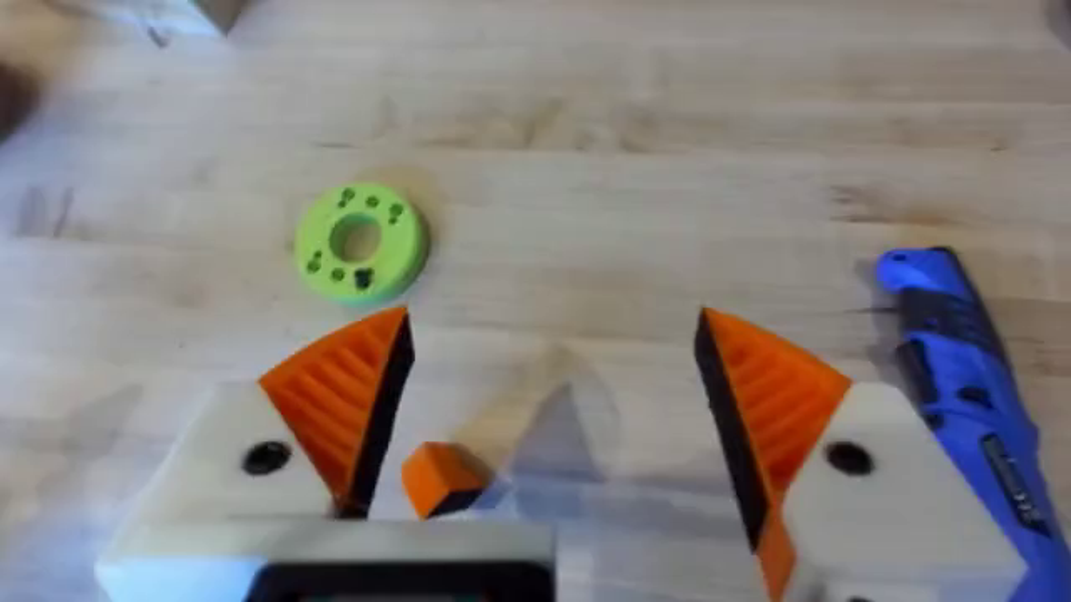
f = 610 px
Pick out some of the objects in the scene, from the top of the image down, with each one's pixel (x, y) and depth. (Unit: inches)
- green round disc: [380, 213], 16.6 in
- blue utility knife: [956, 363], 13.1 in
- orange cube: [437, 479], 13.3 in

